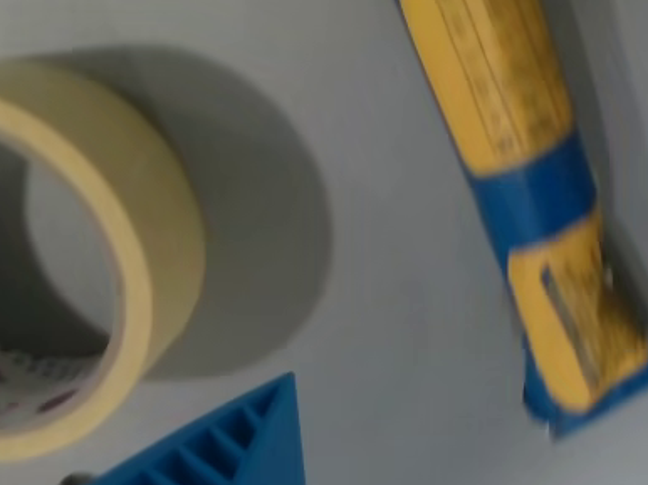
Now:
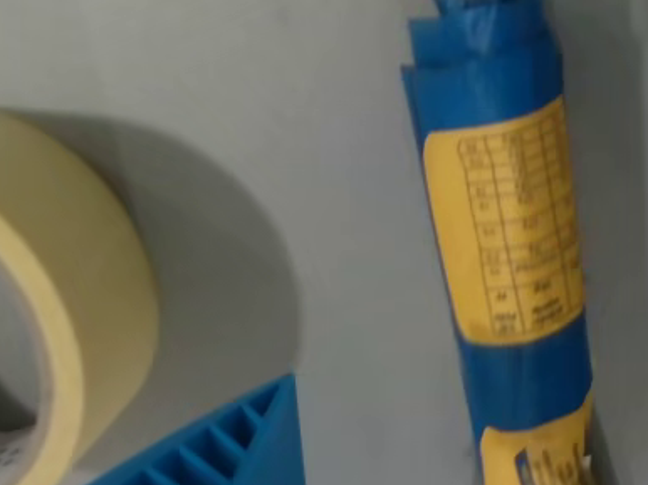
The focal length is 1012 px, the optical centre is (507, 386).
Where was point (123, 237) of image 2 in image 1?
[157, 150]
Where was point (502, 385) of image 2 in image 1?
[514, 208]
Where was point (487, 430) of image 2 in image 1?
[511, 257]
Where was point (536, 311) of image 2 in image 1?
[531, 130]
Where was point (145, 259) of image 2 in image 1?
[181, 170]
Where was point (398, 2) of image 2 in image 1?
out of view
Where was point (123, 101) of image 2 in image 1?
[134, 27]
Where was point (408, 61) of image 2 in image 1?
out of view
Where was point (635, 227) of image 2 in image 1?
[612, 46]
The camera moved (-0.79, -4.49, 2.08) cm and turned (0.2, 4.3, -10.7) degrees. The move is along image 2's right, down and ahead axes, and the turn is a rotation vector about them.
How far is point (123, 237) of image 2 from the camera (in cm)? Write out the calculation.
Same point in image 1: (157, 150)
Lens distortion: small
With the camera's turn undone = (157, 150) rotated by (-0.2, -4.3, 10.7) degrees = (122, 78)
Disparity in y = 78 - 237 = -159 px
Pixels from centre = 78 - 386 = -308 px
Depth = (focal length · move down - pixels from centre · move ahead) / disparity = (1012 · (-4.49) - (-308) · 2.08) / (-159) = (-4543.88 - (-640.64)) / (-159) = -3903.24 / (-159) = 24.5 cm
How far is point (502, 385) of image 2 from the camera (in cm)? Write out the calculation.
Same point in image 1: (514, 208)
Lens distortion: small
With the camera's turn undone = (514, 208) rotated by (-0.2, -4.3, 10.7) degrees = (471, 209)
Disparity in y = 209 - 385 = -176 px
Pixels from centre = 209 - 386 = -177 px
Depth = (focal length · move down - pixels from centre · move ahead) / disparity = (1012 · (-4.49) - (-177) · 2.08) / (-176) = (-4543.88 - (-368.16)) / (-176) = -4175.72 / (-176) = 23.7 cm
